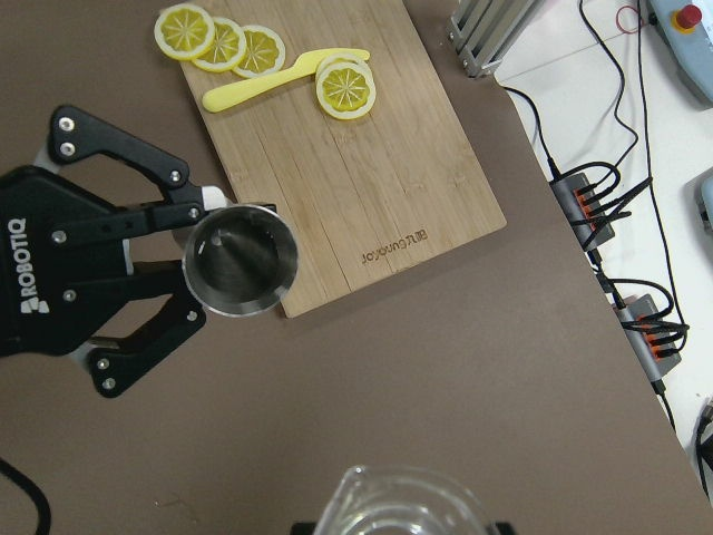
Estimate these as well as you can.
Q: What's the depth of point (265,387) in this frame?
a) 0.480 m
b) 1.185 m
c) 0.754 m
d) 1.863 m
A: a
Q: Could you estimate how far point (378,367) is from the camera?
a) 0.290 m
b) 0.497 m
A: b
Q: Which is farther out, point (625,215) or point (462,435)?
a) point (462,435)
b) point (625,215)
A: b
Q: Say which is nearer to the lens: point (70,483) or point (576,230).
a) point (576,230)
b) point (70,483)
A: b
